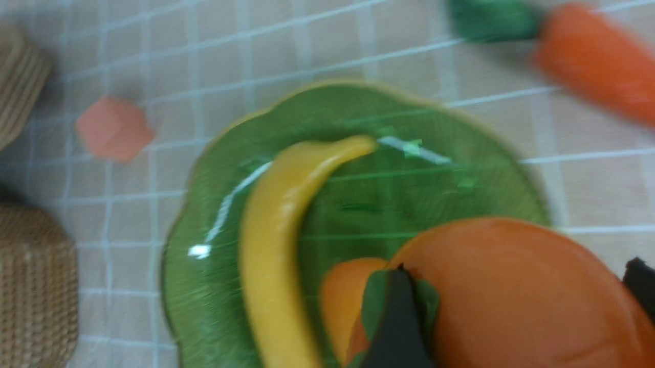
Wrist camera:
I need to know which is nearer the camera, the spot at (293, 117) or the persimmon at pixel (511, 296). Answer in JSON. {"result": "persimmon at pixel (511, 296)"}
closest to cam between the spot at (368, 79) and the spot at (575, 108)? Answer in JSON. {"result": "spot at (575, 108)"}
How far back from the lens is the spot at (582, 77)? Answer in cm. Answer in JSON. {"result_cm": 24.2}
